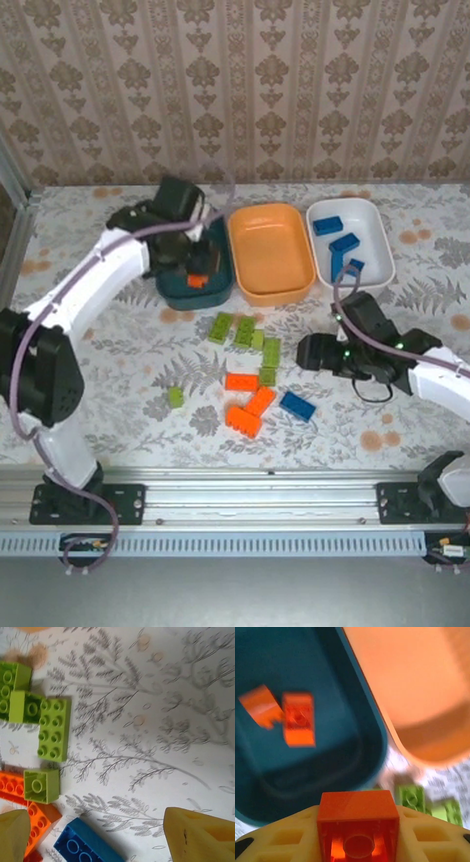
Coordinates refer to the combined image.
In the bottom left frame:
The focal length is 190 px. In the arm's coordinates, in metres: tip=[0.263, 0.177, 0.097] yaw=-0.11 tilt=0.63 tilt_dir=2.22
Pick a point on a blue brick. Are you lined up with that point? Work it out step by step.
Blue brick: at (85, 842)
Spot straight below the gripper: (139, 784)
Error right in the picture ≈ -0.044 m
Error up in the picture ≈ -0.051 m
Picture right, in the arm's axes = (cos(yaw), sin(yaw)) = (cos(-0.11), sin(-0.11)) = (0.994, -0.110)
Picture up, in the arm's axes = (-sin(yaw), cos(yaw)) = (0.110, 0.994)
Move = error right * picture right + error up * picture up = -0.044 * (0.994, -0.110) + (-0.051) * (0.110, 0.994) = (-0.049, -0.046) m
Target = tip + move = (0.263, 0.177) + (-0.049, -0.046) = (0.214, 0.131) m
Distance to move = sqrt((-0.049)^2 + (-0.046)^2) = 0.067 m
Lined up (within 0.02 m)? 0.067 >= 0.02, so no
